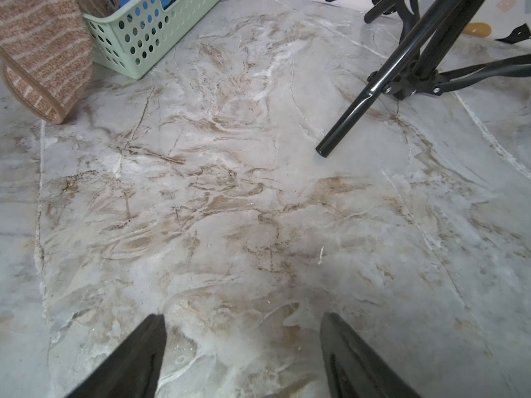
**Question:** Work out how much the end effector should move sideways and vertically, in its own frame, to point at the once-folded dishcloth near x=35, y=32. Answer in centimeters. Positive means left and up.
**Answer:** [22.7, 12.9]

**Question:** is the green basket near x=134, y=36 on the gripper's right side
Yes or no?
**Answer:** no

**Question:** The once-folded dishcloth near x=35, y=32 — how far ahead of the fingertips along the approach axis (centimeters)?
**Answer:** 22.3

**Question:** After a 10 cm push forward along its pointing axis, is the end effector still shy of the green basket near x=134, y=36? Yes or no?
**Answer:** yes

